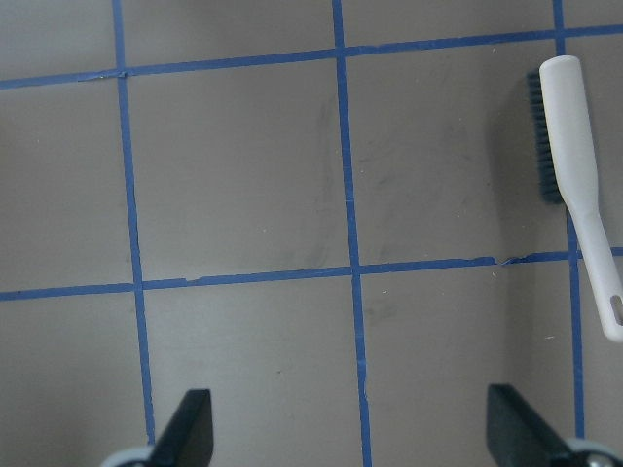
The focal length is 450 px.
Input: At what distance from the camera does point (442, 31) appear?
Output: It's roughly 485 millimetres from the lens.
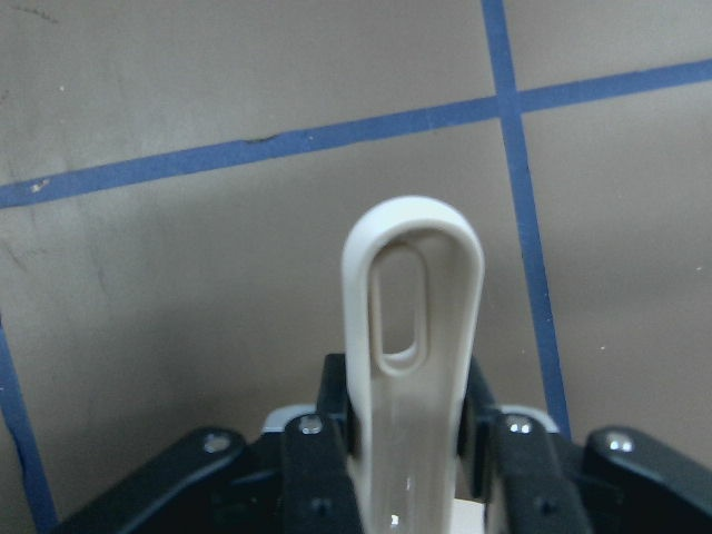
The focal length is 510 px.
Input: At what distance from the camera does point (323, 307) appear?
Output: It's roughly 225 millimetres from the lens.
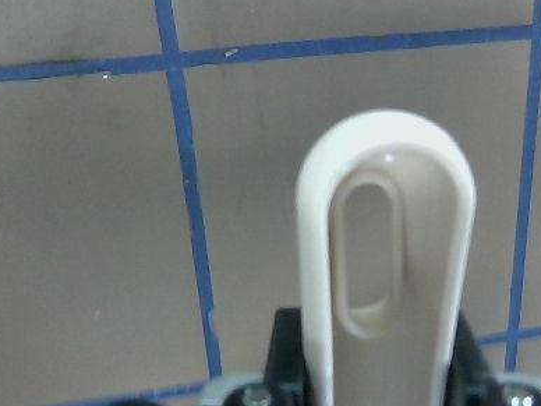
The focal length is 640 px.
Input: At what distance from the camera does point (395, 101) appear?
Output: It's roughly 410 millimetres from the lens.
